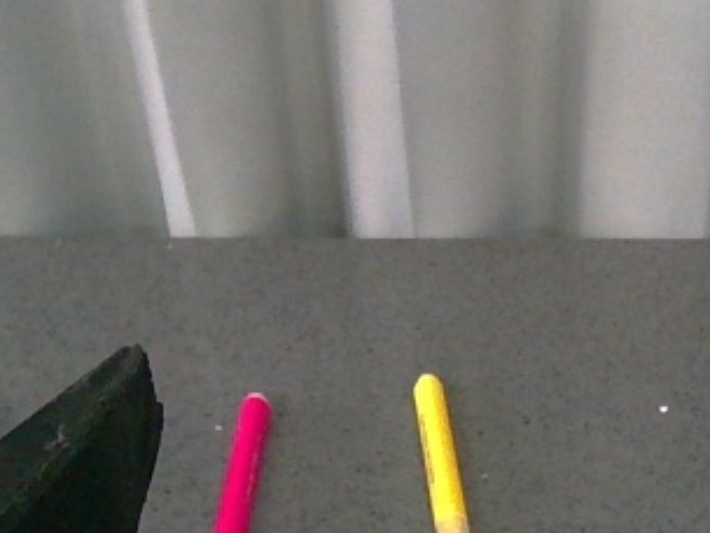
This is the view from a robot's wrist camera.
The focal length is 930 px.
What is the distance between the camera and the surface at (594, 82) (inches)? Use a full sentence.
The surface at (594, 82) is at a depth of 22.8 in.
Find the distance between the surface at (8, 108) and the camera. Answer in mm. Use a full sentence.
In camera coordinates, the surface at (8, 108) has a depth of 655 mm.
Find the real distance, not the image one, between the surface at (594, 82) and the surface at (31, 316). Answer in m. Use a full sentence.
Measured point to point, the surface at (594, 82) and the surface at (31, 316) are 0.386 m apart.
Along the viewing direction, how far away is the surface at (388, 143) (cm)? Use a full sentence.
The surface at (388, 143) lies at roughly 60.6 cm from the camera.
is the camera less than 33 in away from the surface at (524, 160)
Yes.
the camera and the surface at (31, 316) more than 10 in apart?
Yes.
